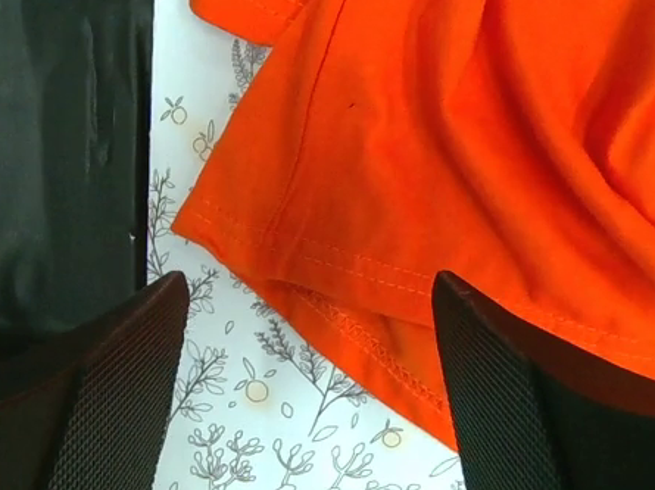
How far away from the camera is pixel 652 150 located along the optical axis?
174mm

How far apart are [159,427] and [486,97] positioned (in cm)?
13.5

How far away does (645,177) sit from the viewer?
17.7 centimetres

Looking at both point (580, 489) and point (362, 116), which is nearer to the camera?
point (580, 489)

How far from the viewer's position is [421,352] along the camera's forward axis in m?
0.211

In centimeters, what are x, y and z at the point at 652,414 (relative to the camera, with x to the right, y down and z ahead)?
(3.5, 1.8, 6.3)

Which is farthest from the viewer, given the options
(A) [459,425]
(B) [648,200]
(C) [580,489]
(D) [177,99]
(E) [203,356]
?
(E) [203,356]

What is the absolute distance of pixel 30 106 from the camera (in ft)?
0.678

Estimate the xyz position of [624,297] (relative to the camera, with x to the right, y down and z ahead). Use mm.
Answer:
(98, 17, 192)

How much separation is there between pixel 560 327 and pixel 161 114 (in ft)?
0.516

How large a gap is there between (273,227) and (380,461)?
10.3cm

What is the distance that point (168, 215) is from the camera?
212mm

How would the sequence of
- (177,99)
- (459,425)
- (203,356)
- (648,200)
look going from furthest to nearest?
(203,356) > (177,99) > (648,200) > (459,425)

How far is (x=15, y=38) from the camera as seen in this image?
7.89 inches

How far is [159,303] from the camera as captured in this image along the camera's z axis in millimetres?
123

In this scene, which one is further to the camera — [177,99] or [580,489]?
[177,99]

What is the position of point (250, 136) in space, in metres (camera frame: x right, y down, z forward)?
(-0.025, -0.036, 0.188)

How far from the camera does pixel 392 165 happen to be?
193 mm

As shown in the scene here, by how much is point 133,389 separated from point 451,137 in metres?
0.124

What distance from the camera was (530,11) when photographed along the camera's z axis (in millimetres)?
170

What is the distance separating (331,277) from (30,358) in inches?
4.82

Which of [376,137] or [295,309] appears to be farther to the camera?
[295,309]
